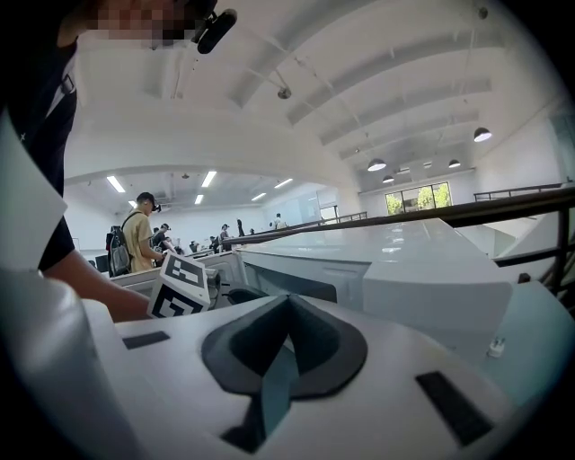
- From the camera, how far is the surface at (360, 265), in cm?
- 11.6 centimeters
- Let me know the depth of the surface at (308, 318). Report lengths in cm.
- 8.1 centimeters
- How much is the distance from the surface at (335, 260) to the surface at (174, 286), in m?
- 0.176 meters
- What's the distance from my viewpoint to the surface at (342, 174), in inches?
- 187.8 inches
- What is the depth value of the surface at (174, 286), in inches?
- 4.4 inches
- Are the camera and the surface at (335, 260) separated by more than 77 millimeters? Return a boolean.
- True
